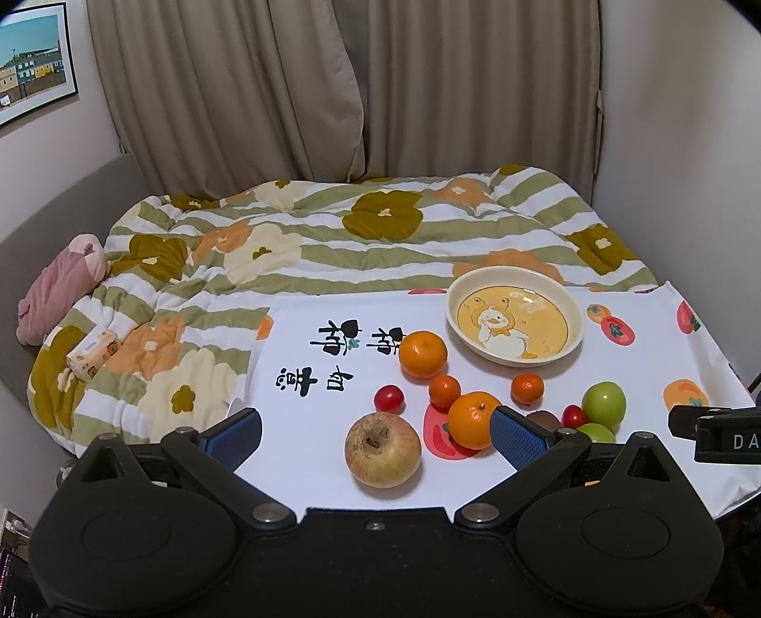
Q1. Planning a pinch grasp on the apple @ [381, 449]: how wide is it? (in millimeters) Reply in plain English.
A1. About 71 mm across.

Q2. Using depth, how far is the apple @ [381, 449] from the striped floral quilt @ [199, 271]? (in millimeters) Reply in plain English.
A2. Looks like 930 mm.

Q3. Of the striped floral quilt and the apple @ [381, 449], which sits deeper in the scene? Reply in plain English.
A3. The striped floral quilt is the more distant one.

